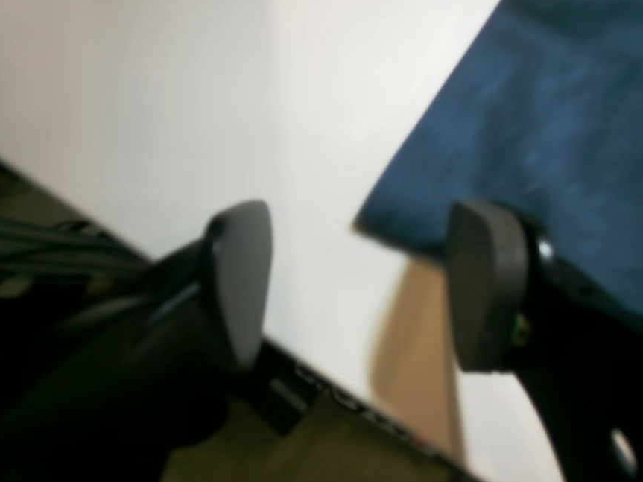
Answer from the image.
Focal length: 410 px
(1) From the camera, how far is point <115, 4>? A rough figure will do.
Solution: roughly 16 cm
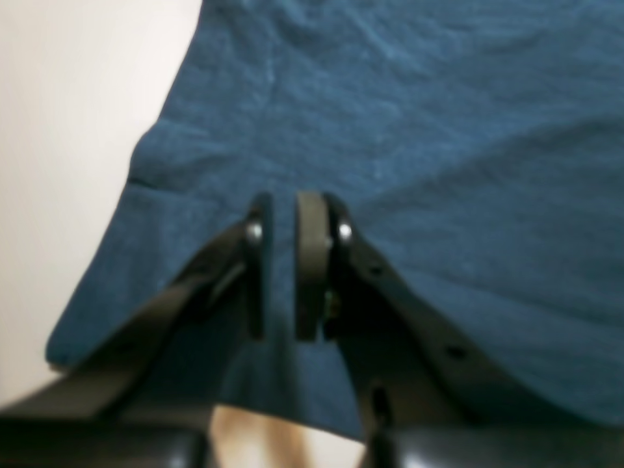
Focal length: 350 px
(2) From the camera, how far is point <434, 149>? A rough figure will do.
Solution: roughly 19 cm
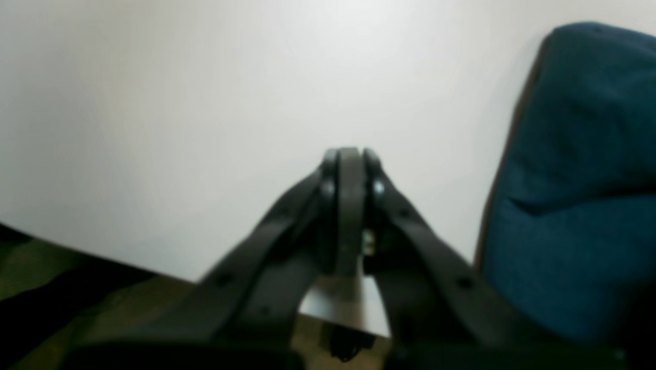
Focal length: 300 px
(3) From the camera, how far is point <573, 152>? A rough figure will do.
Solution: roughly 11 cm
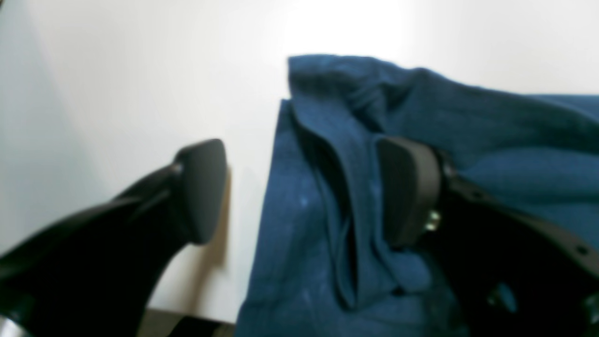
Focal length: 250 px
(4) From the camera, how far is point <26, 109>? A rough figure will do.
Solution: roughly 13 cm
